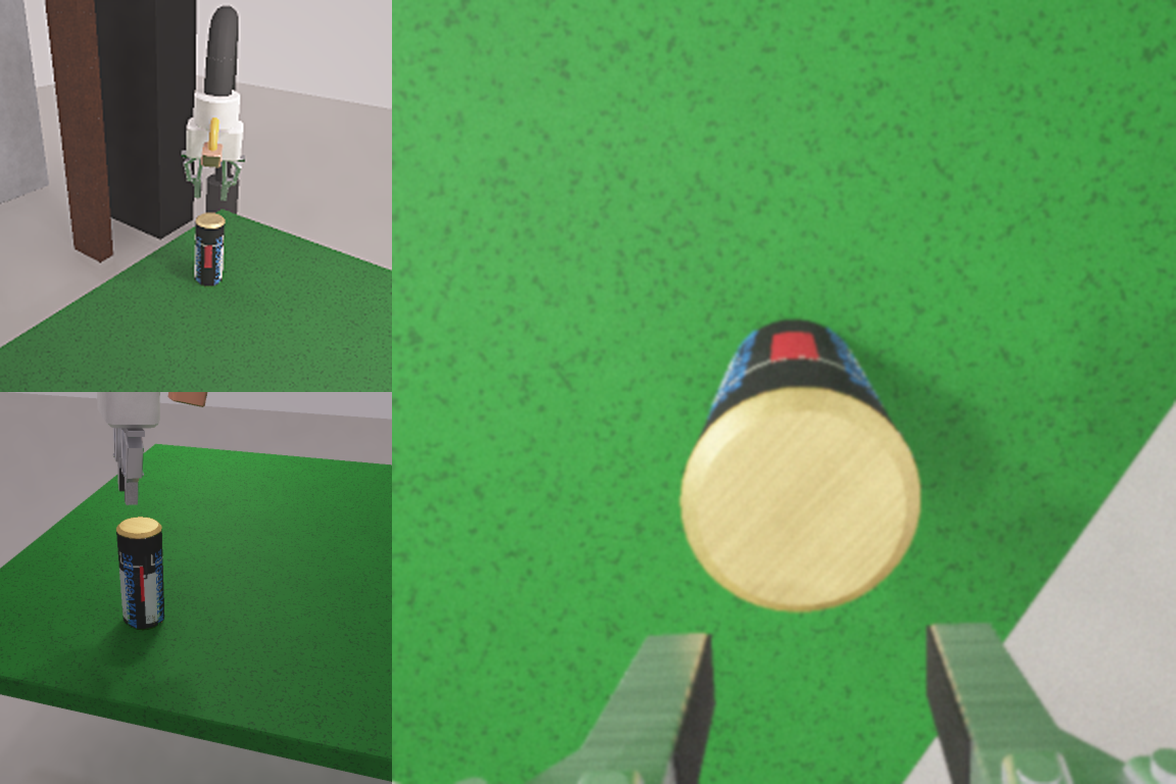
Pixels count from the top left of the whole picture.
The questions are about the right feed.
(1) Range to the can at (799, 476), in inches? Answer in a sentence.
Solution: From the viewpoint of this photo, the can at (799, 476) is 5.5 inches away.
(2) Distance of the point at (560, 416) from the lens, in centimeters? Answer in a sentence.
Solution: In this image, the depth of the point at (560, 416) is roughly 27.5 centimeters.
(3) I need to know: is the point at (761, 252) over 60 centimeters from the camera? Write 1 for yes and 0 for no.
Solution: 0
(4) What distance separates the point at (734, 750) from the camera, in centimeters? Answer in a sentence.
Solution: The camera is separated from the point at (734, 750) by 31.2 centimeters.
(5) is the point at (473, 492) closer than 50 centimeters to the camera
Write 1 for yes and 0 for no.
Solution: 1
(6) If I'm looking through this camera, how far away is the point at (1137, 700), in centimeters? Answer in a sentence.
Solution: The distance between the lens and the point at (1137, 700) is 117.8 centimeters.
